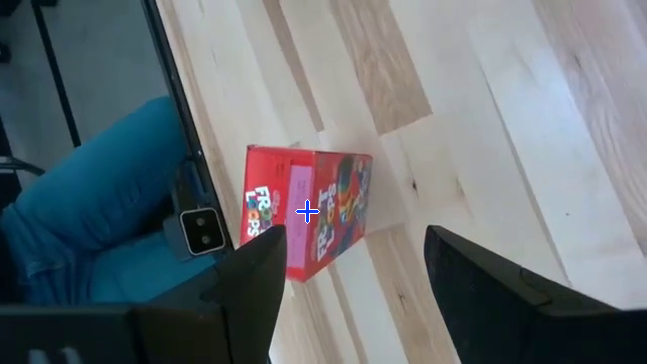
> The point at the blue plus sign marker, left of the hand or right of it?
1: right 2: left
2: left
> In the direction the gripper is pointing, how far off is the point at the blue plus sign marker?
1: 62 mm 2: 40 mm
1: 62 mm
